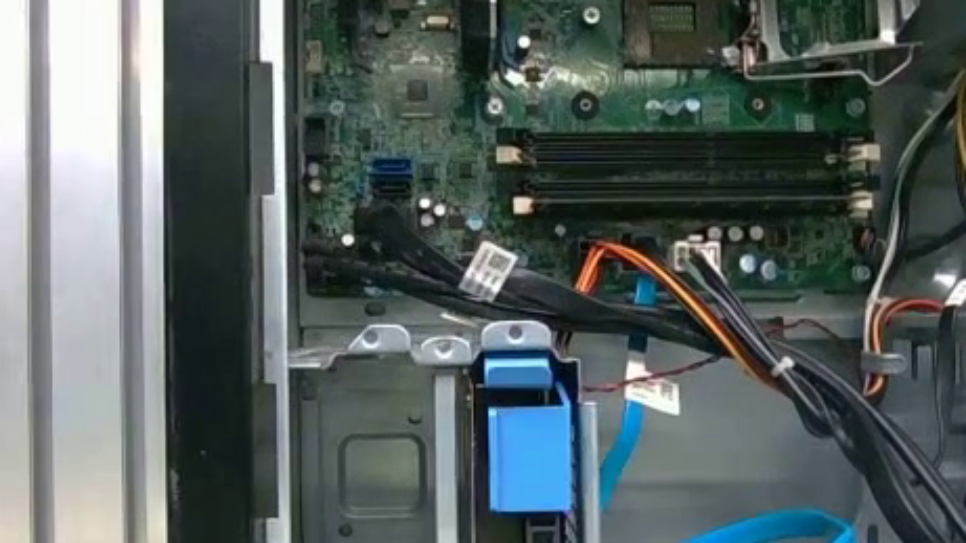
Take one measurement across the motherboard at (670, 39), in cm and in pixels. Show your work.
Physical span ~ 23.8 cm
Endpoints: (304, 39), (874, 39)
Span in the image = 874 - 304 = 570 px
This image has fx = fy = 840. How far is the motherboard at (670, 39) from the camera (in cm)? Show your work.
Distance from the camera = focal length * physical span / span in the image = 840 * 23.8 / 570 = 35.1 cm
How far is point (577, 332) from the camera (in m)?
0.30
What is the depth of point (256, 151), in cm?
19.6
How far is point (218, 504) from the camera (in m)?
0.19
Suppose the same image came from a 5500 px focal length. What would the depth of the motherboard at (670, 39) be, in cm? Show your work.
Distance from the camera = focal length * physical span / span in the image = 5500 * 23.8 / 570 = 229.6 cm
